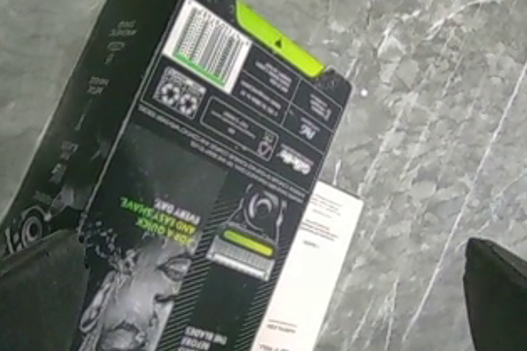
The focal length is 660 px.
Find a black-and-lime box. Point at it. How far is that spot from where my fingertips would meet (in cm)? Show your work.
Where the fingertips would meet: at (273, 250), depth ≈ 14.9 cm
Black-and-lime box: at (188, 135), depth ≈ 23.8 cm
Forward = object depth − fingertip depth = 23.8 − 14.9 = 8.9 cm
Right of the fingertips ≈ -3.4 cm
Down from the fingertips ≈ -3.1 cm
Distance = √(forward² + right² + down²) = √(8.9² + (-3.4)² + (-3.1)²) = 10.0 cm
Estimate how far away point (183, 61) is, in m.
0.232
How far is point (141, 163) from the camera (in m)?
0.227
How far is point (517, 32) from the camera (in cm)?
48.9
